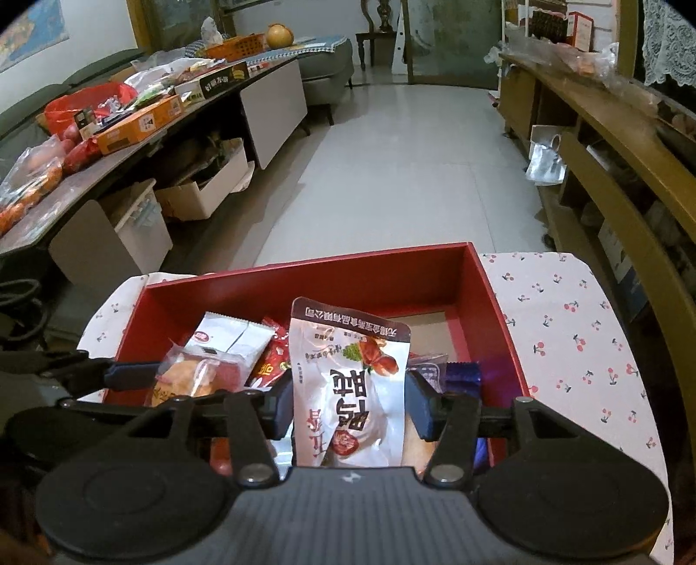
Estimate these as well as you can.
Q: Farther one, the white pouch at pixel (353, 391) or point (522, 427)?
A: the white pouch at pixel (353, 391)
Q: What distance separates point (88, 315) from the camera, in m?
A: 0.378 meters
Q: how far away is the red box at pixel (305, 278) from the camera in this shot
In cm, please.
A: 24.8 centimeters
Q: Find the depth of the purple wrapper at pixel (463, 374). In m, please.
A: 0.218 meters
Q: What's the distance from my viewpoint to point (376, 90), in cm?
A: 186.0 centimeters
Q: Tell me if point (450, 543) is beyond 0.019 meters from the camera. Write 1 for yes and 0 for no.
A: 1
